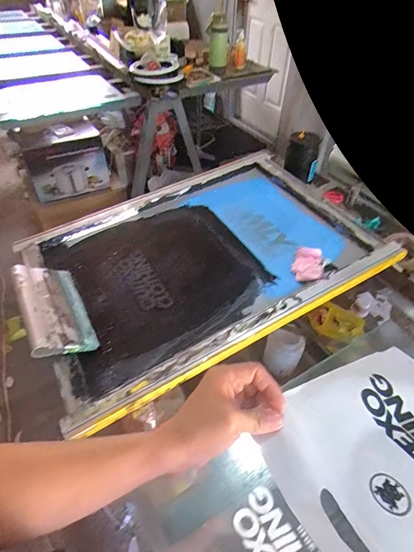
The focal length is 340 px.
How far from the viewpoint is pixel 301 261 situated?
74.1 centimetres

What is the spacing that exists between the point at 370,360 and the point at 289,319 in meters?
0.21

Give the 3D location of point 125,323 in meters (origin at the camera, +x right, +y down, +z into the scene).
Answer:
(-0.166, 0.097, 0.691)

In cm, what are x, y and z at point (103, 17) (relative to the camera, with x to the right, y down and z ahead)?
(-66.1, -165.3, 215.2)

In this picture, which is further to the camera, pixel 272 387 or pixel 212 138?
pixel 212 138

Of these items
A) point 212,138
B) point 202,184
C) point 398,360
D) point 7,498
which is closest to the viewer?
point 7,498

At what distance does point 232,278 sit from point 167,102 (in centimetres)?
123.1

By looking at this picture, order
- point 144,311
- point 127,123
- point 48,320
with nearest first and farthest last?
point 48,320
point 144,311
point 127,123

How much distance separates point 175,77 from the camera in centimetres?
156.9

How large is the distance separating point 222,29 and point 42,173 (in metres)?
1.16

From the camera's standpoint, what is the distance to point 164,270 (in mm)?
790

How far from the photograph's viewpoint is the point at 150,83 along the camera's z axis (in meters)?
1.49

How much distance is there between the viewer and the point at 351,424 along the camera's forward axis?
36.8 centimetres

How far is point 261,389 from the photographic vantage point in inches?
13.13

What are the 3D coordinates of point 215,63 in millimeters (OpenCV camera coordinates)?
(41, -1041, 1653)

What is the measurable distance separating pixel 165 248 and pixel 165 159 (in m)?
1.47

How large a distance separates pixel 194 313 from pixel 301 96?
8.008ft

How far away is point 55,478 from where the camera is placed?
0.30 m

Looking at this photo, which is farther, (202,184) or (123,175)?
(123,175)

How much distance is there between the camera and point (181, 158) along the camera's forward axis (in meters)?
2.17

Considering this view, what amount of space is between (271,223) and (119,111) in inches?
57.66

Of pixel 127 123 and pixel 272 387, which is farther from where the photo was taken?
pixel 127 123

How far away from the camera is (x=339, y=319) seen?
1441mm
